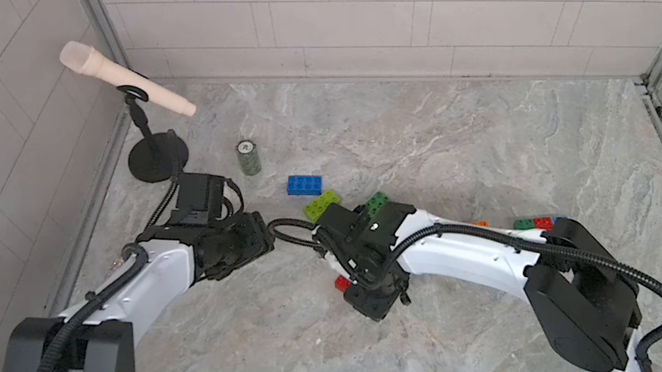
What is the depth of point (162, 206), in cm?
70.9
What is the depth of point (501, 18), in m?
1.13
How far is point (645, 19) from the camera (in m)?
1.12
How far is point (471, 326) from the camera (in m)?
0.87
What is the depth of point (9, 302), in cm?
84.6
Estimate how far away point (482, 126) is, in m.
1.14
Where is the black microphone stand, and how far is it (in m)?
(158, 158), 1.059 m
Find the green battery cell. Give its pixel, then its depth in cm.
(247, 151), 101.2 cm
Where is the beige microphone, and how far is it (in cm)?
(79, 55), 84.4 cm
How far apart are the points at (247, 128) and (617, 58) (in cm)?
80.7
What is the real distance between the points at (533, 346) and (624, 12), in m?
0.68
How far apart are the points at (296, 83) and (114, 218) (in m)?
0.45
